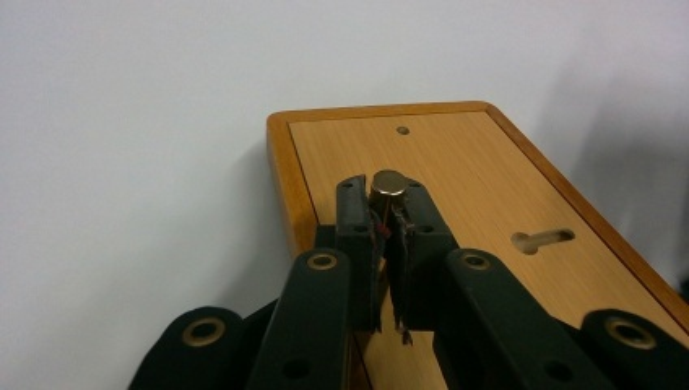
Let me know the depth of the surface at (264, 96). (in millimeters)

approximately 199 mm

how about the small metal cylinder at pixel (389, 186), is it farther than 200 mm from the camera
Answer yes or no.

no

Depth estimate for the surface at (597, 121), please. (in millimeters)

approximately 220 mm

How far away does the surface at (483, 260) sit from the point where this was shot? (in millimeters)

approximately 73 mm

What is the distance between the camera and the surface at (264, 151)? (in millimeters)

approximately 182 mm

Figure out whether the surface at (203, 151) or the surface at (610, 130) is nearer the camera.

the surface at (203, 151)

